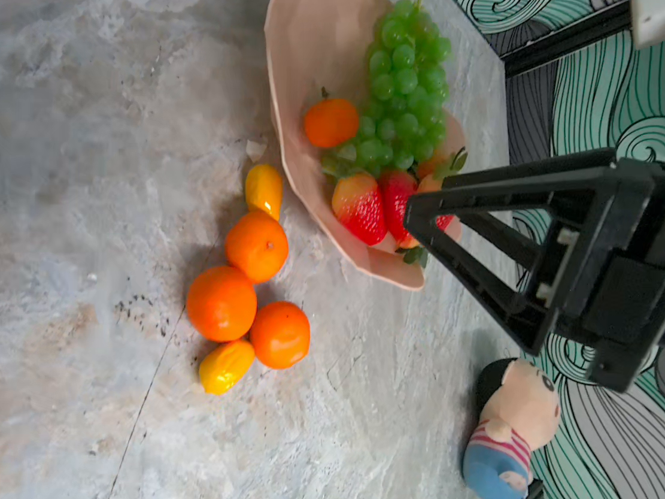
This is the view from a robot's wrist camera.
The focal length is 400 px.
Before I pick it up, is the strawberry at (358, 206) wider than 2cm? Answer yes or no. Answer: Yes.
